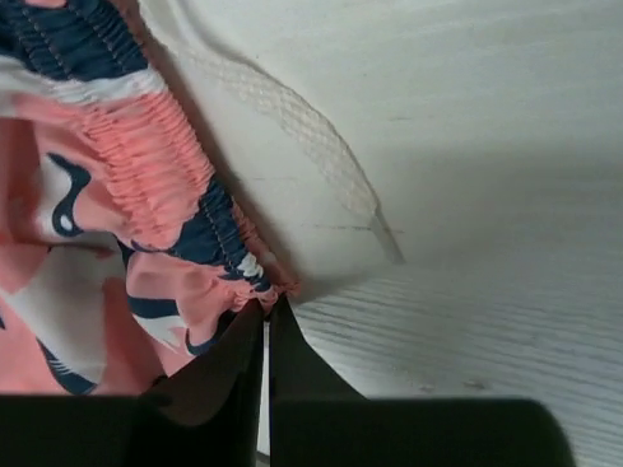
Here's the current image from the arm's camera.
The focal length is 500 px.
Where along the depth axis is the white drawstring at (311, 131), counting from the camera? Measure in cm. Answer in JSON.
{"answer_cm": 10.7}
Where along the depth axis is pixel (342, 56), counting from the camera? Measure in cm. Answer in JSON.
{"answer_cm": 9.2}
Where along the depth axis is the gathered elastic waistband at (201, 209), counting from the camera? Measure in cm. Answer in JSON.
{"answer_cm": 12.5}
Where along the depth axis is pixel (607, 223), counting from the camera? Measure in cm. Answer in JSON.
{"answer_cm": 8.7}
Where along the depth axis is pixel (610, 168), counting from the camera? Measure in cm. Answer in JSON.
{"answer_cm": 8.1}
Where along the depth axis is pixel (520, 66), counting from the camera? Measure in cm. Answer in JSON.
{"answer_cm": 7.8}
